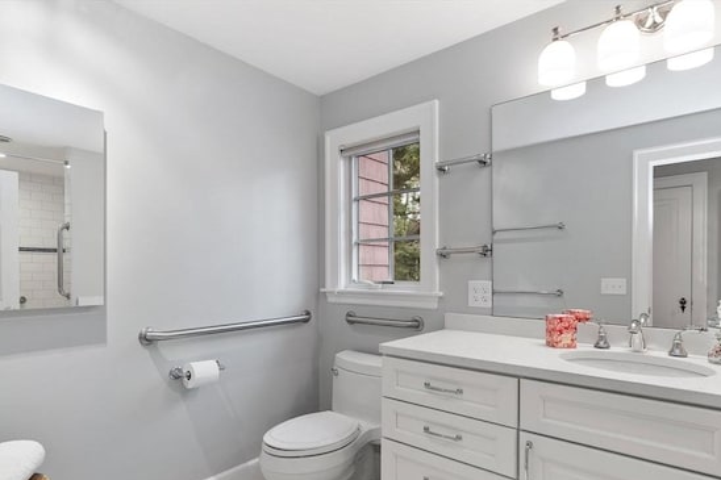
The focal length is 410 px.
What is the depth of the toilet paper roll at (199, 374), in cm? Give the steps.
Edge pixels: (182, 377), (221, 370)
Physical span ≈ 16.8 cm
Span in pixels = √((221 - 182)² + (377 - 370)²) = 40 px
Distance = focal length · physical span / span in pixels = 410 · 16.8 / 40 = 172.2 cm
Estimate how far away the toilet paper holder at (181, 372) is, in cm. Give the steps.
Edge pixels: (169, 376), (221, 363)
Physical span ≈ 23.1 cm
Span in pixels = √((221 - 169)² + (376 - 363)²) = 54 px
Distance = focal length · physical span / span in pixels = 410 · 23.1 / 54 = 175.4 cm
